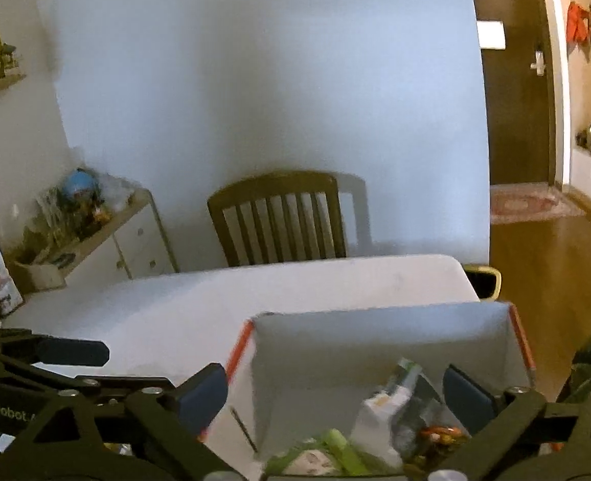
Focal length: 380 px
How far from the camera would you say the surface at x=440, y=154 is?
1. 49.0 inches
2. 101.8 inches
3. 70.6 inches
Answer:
1.
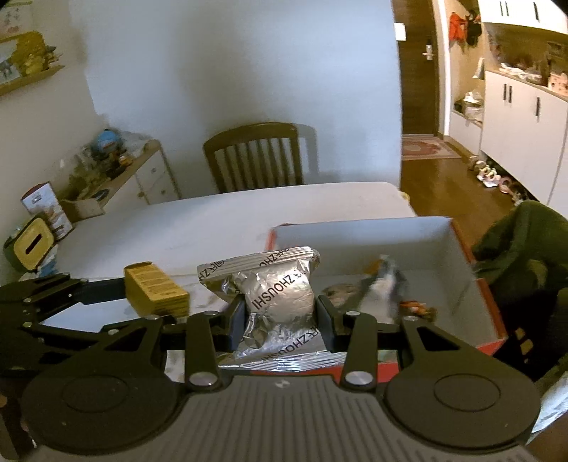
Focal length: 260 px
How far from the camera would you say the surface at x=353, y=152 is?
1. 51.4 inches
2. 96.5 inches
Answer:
1.
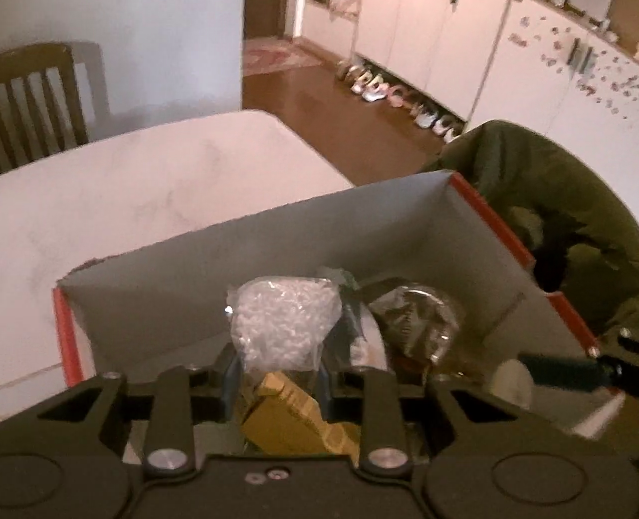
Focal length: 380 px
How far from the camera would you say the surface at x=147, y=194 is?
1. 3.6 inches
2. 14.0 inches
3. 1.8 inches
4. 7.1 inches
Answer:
2.
